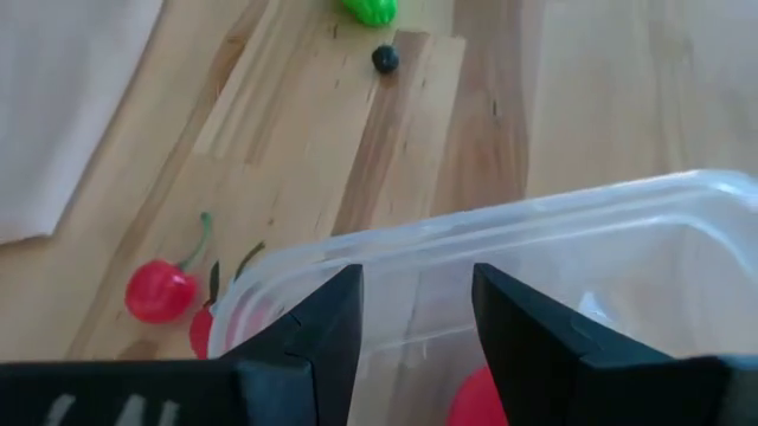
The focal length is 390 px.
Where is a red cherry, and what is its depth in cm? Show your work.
Pixel: (161, 290)
Opposite edges: (132, 276), (185, 311)
Size in the image = sqrt((185 - 132)**2 + (311 - 276)**2) = 64 px
True size ~ 2.5 cm
Depth = focal length * true size / size in the image = 390 * 2.5 / 64 = 15.2 cm
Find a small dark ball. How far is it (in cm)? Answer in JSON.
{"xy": [385, 58], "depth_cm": 21.6}
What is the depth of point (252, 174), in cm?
19.7
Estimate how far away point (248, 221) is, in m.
0.187
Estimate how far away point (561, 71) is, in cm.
22.1
